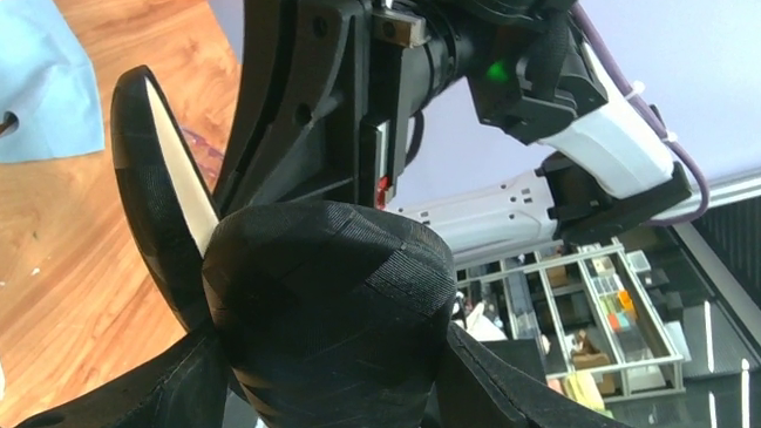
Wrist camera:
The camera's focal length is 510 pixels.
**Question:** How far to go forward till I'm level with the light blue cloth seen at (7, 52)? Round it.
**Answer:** Something like 26 centimeters.

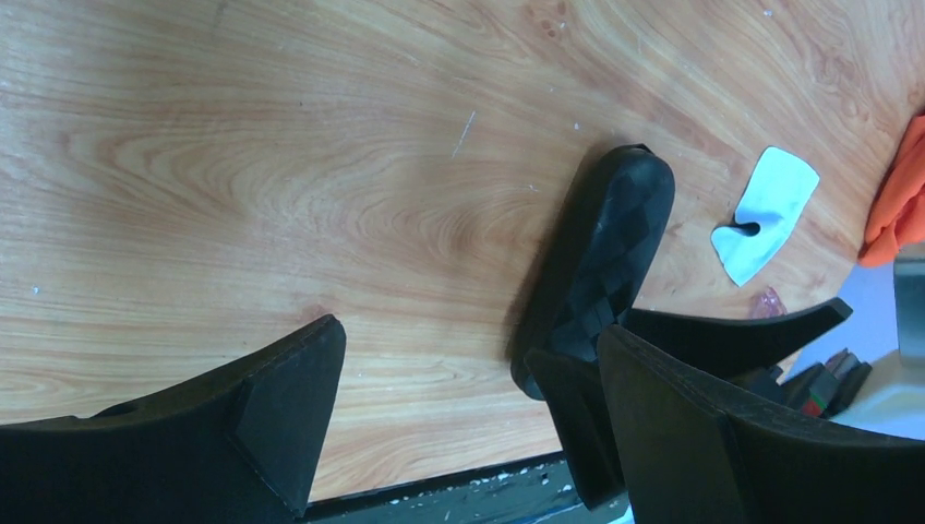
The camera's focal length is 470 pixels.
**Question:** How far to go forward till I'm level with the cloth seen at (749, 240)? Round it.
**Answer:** Something like 21 centimeters.

